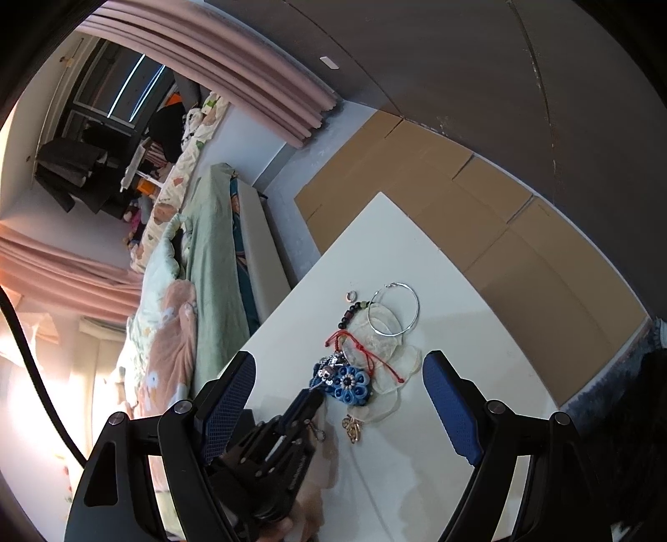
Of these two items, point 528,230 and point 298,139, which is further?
point 298,139

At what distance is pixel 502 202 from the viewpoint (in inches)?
22.64

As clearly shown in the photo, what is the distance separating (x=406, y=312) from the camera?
0.733 feet

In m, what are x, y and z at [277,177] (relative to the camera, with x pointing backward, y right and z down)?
(-1.586, -0.405, -0.738)

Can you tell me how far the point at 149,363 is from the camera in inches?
23.04

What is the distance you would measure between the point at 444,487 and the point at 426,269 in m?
0.191

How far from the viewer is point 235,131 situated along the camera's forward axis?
1279 mm

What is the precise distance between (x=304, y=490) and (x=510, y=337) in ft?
0.906

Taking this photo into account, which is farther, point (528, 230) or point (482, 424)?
point (528, 230)

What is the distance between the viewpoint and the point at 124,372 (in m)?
1.112

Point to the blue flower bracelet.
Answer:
(351, 384)

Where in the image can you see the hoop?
(396, 308)

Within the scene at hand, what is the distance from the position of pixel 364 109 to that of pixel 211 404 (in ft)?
4.905

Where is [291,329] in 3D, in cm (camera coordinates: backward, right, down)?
(-32.8, -6.0, 5.4)

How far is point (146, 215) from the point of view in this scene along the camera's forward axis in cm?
172.0

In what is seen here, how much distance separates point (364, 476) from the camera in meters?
0.197

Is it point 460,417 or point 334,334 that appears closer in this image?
point 460,417

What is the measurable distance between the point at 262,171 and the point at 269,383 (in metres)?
1.578

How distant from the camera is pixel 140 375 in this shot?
3.203 ft

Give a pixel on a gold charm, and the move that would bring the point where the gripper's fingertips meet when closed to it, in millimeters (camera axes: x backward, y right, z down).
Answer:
(352, 429), offset (-94, 14, 102)
